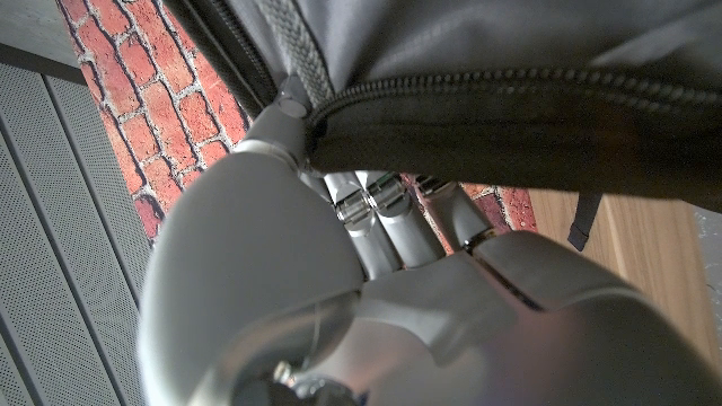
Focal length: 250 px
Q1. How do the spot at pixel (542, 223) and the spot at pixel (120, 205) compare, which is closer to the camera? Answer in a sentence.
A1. It looks like the spot at pixel (542, 223) is nearer.

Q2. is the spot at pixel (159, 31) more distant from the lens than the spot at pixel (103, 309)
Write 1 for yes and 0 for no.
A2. 0

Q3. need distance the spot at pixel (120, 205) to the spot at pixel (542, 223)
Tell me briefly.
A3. 1654 mm or so.

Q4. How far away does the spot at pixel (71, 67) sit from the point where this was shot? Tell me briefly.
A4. Close to 1164 mm.

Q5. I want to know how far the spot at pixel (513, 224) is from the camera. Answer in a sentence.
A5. I'd estimate 497 mm.

